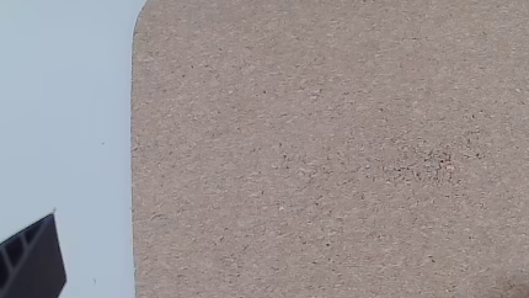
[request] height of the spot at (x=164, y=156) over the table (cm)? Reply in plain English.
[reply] Relative to the table, the height of the spot at (x=164, y=156) is 0.0 cm.
